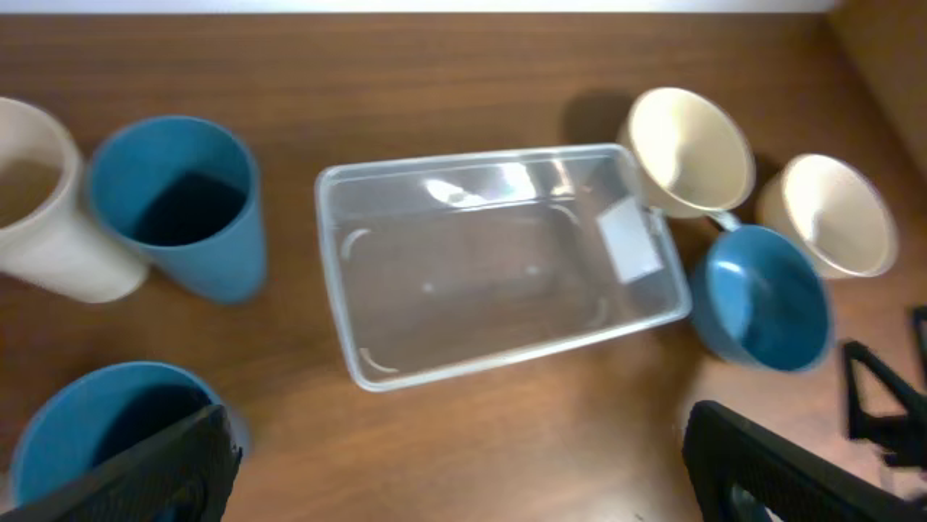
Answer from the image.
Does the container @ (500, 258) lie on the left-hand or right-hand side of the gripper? Right
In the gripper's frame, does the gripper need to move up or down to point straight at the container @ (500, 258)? Down
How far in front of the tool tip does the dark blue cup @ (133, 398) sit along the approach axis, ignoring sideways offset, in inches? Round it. 6 inches
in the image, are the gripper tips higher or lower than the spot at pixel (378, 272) Lower
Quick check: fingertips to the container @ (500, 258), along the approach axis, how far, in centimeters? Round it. 39 centimeters
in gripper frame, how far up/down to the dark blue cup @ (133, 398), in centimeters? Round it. Down by 12 centimeters
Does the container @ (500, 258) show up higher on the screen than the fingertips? Yes
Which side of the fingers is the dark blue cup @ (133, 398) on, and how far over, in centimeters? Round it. Left by 20 centimeters
